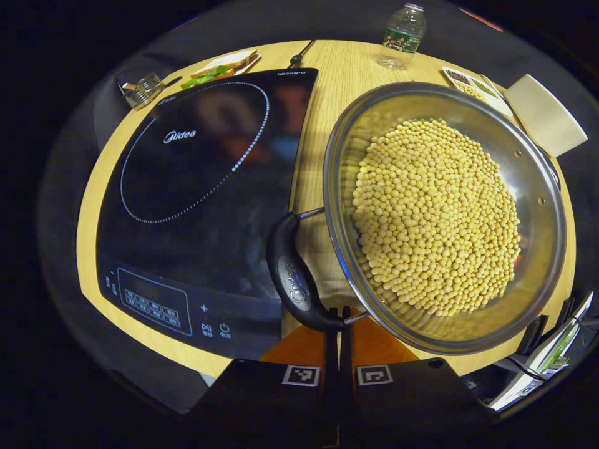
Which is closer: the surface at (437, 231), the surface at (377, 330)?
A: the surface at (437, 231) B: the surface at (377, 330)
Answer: B
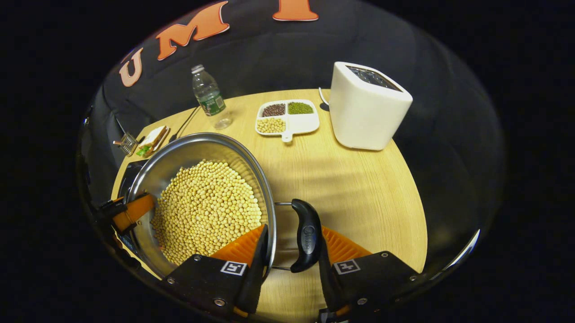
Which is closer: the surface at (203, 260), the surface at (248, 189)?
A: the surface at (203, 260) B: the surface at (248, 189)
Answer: A
